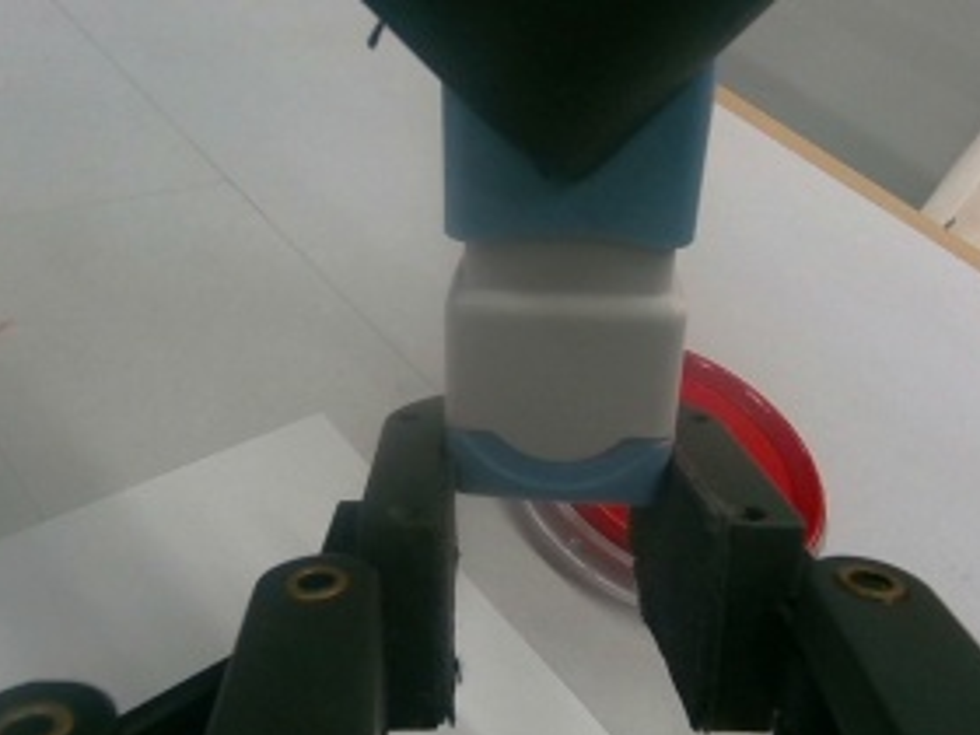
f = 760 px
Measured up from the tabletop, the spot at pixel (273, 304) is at 0.000 m.
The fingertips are 0.051 m off the tabletop.
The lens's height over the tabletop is 0.130 m.
